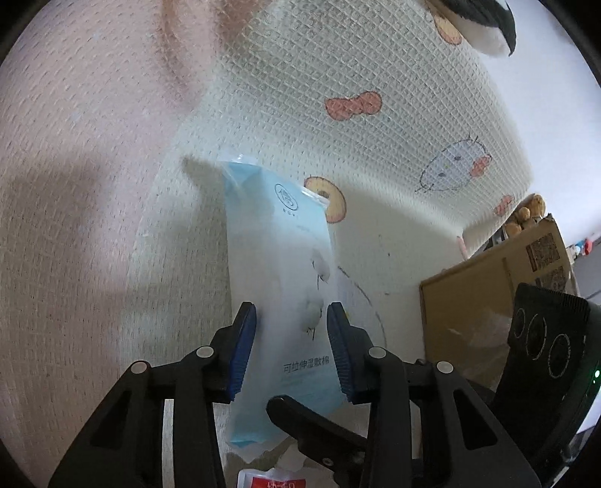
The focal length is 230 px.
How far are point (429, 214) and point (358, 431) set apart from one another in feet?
1.155

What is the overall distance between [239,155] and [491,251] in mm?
277

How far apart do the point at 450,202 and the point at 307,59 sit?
341 millimetres

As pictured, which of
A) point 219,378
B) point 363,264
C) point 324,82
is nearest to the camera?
point 219,378

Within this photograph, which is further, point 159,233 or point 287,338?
point 159,233

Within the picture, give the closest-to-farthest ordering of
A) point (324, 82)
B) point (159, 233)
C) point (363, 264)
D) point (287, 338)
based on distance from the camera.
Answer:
point (287, 338) < point (159, 233) < point (324, 82) < point (363, 264)

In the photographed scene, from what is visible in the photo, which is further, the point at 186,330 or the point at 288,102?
the point at 288,102

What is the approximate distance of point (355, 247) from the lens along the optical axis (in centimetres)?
24.0

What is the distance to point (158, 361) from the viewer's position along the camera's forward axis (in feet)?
0.388

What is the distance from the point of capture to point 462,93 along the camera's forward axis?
16.5cm

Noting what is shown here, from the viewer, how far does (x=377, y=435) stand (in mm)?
44

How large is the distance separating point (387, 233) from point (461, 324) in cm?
14.6

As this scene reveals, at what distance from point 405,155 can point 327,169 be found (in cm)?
10.8

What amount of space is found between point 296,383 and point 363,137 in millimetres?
252

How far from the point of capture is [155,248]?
5.59 inches

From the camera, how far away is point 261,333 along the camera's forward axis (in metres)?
0.118

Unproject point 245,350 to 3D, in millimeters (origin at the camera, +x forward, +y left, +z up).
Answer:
(93, 23, -44)

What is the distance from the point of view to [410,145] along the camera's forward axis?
0.244m

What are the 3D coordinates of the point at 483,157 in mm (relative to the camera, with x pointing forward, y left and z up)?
(242, -282, 141)

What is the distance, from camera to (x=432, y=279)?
0.256 metres

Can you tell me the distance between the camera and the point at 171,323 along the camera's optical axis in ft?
0.435

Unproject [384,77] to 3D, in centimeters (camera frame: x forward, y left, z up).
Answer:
(16.2, -8.3, 16.3)

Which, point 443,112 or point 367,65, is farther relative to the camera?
point 443,112
